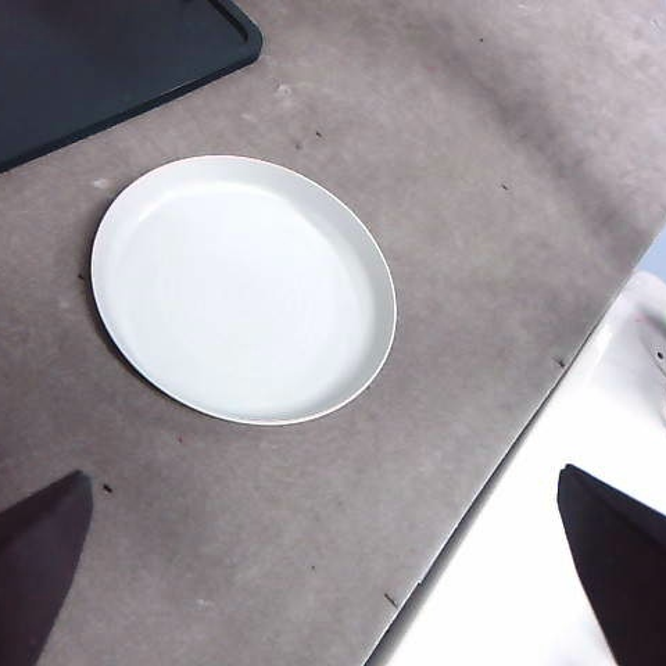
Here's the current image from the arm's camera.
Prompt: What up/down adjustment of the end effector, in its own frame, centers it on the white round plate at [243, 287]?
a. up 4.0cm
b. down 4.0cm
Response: b

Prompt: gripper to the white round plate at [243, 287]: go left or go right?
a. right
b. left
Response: b

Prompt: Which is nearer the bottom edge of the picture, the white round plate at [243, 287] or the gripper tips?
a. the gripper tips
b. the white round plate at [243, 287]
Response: a

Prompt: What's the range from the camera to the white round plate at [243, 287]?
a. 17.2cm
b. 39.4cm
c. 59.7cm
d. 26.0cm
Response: b

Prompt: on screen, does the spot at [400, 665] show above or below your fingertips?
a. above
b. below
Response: b

